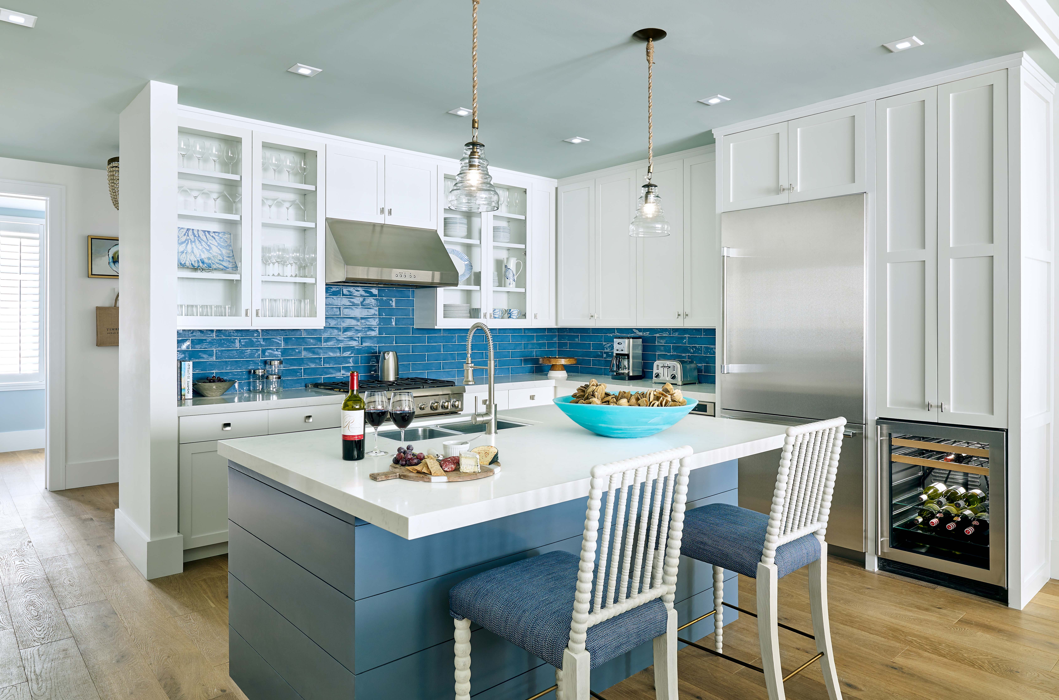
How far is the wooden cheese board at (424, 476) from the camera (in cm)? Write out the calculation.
Opposite edges: (369, 474), (493, 472)
True size ≈ 34.0 cm
Apparent size = √((493 - 369)² + (474 - 472)²) = 124 px
Focal length ≈ 660 px
Distance = focal length · true size / apparent size = 660 · 34.0 / 124 = 181.0 cm
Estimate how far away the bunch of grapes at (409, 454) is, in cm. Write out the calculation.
Opposite edges: (393, 457), (425, 457)
True size ≈ 9.2 cm
Apparent size = 425 - 393 = 32 px
Distance = focal length · true size / apparent size = 660 · 9.2 / 32 = 189.7 cm
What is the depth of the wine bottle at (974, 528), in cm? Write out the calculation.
Opposite edges: (978, 512), (978, 545)
True size ≈ 16.6 cm
Apparent size = 545 - 512 = 33 px
Distance = focal length · true size / apparent size = 660 · 16.6 / 33 = 332.0 cm
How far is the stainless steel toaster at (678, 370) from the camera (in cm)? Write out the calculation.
Opposite edges: (653, 372), (697, 372)
True size ≈ 32.5 cm
Apparent size = 697 - 653 = 44 px
Distance = focal length · true size / apparent size = 660 · 32.5 / 44 = 487.5 cm
